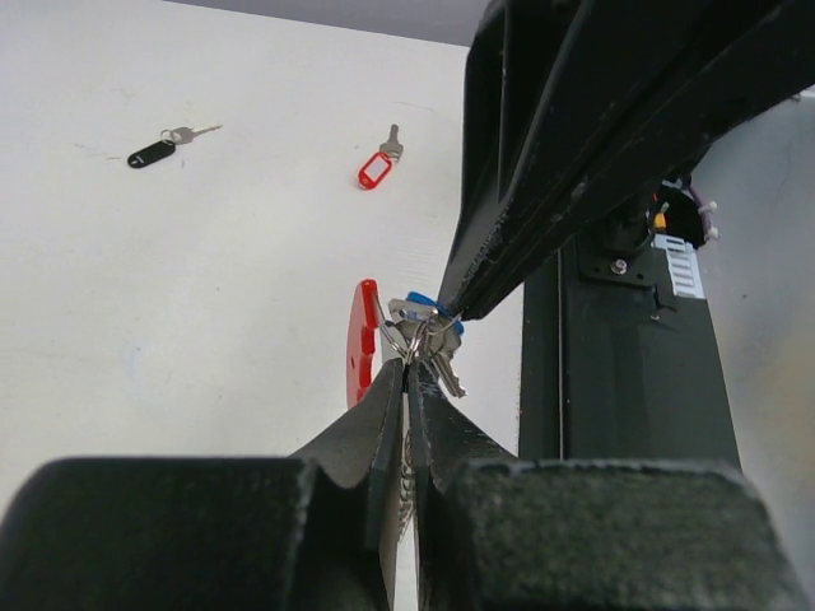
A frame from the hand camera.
- please estimate depth for the red tag @ (377, 166)
(Unit: inches)
- Depth: 19.7 inches.
- The red tag @ (377, 166), left of the hand or right of it?
- The red tag @ (377, 166)? left.
